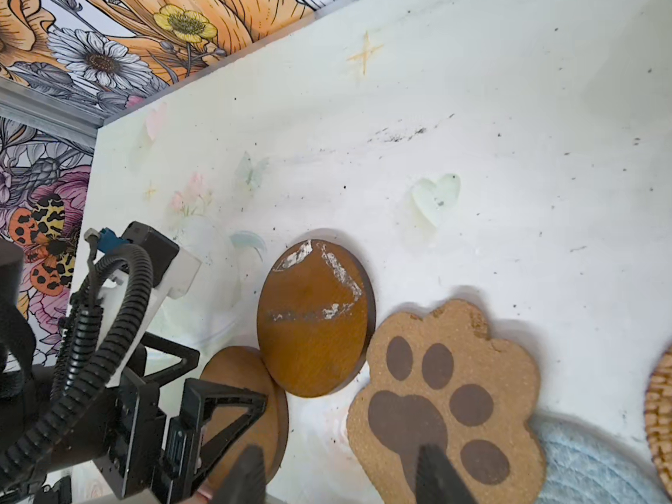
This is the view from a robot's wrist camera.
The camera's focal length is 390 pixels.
### What's the offset between my fingertips and the grey-blue woven round at [597, 502], per axis of my own frame in millimeters?
About 118 mm to the right, 95 mm down and 49 mm forward.

